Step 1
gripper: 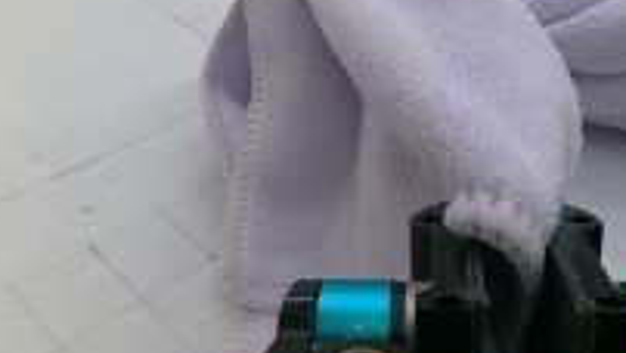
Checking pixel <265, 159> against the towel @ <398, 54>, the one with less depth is the towel @ <398, 54>.
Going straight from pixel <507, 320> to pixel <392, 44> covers 4.7 centimeters.
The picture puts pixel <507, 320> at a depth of 9.5 centimeters.
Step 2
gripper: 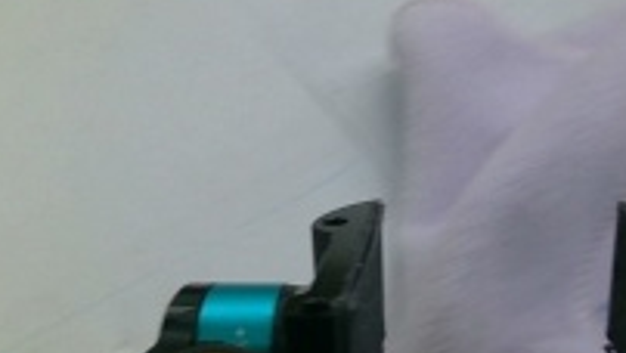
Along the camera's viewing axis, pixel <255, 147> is 19.0 centimeters out.
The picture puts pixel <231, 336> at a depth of 8.0 centimeters.
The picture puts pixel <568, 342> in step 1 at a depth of 7.6 centimeters.
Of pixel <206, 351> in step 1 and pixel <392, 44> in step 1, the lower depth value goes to pixel <392, 44> in step 1.
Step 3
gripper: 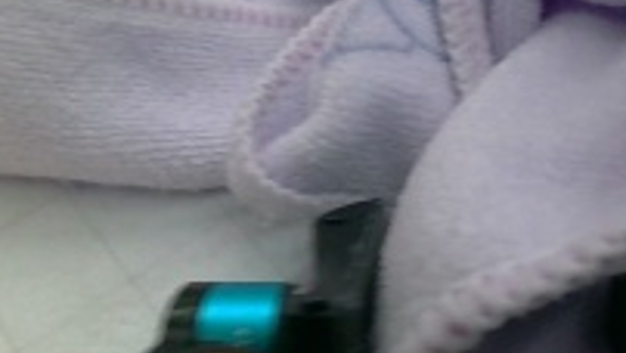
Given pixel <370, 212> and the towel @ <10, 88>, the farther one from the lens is the towel @ <10, 88>.
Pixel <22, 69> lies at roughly 12.3 centimeters from the camera.
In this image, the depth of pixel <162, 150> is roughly 12.7 centimeters.
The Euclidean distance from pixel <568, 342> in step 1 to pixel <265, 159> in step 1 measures 9.1 centimeters.
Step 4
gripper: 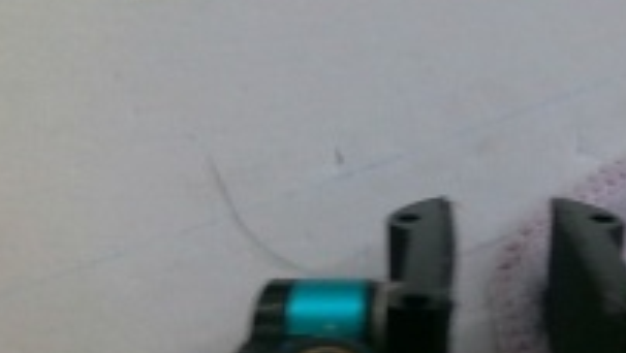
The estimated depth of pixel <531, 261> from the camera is 10.9 centimeters.
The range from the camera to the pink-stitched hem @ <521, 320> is 10.1 centimeters.
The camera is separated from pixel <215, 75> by 14.6 centimeters.
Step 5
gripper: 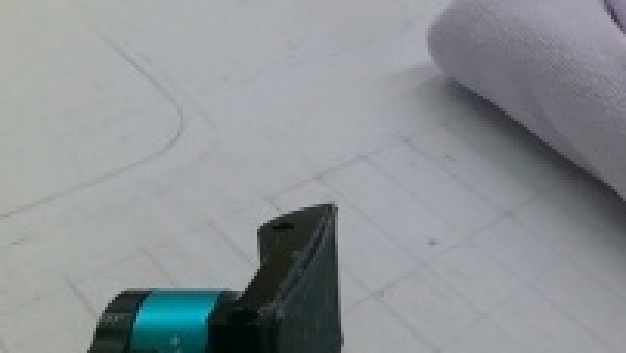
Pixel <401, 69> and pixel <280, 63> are 4.8 centimeters apart.
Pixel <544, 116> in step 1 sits 10.7 centimeters from the camera.
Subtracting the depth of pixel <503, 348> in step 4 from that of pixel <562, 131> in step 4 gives 2.8 centimeters.
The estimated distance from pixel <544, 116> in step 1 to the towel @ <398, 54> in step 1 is 2.6 centimeters.
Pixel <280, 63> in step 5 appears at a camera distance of 27.0 centimeters.
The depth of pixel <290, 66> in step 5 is 26.9 centimeters.
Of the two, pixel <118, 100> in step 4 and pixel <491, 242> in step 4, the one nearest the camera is pixel <491, 242> in step 4.
